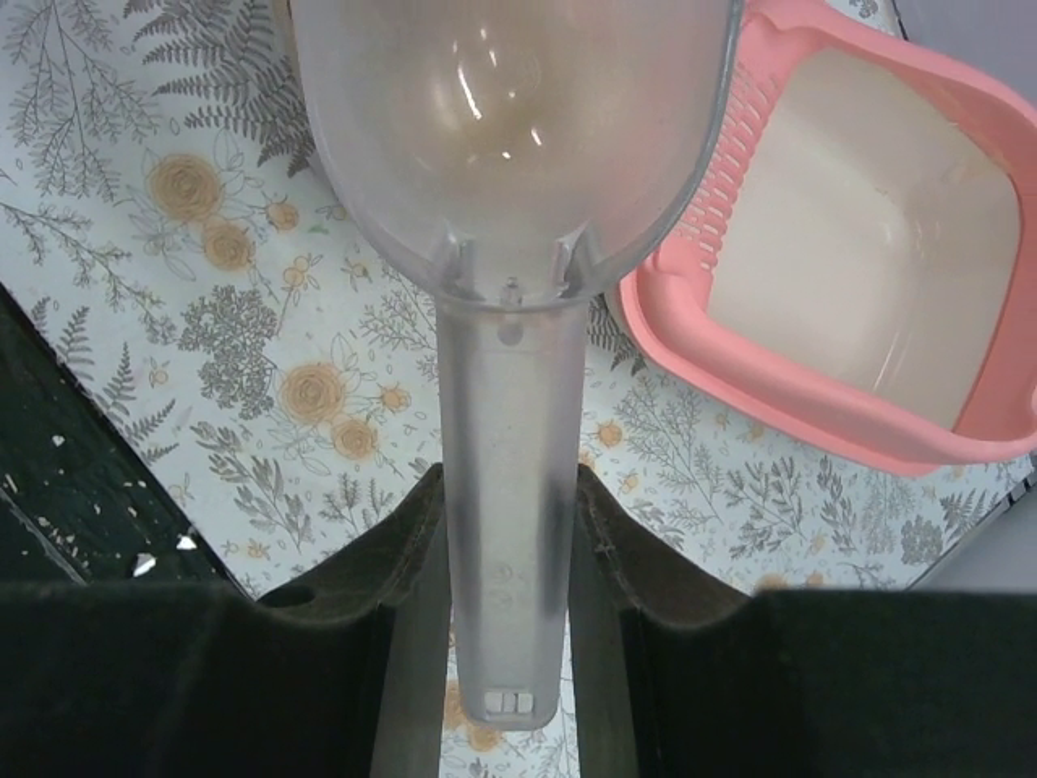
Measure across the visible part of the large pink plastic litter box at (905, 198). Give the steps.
True size ≈ 26.9 cm
Edge pixels: (795, 435), (967, 66)
Apparent size = √((967 - 795)² + (435 - 66)²) = 407 px
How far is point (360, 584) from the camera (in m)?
0.08
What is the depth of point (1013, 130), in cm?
45.1
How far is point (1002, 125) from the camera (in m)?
0.45
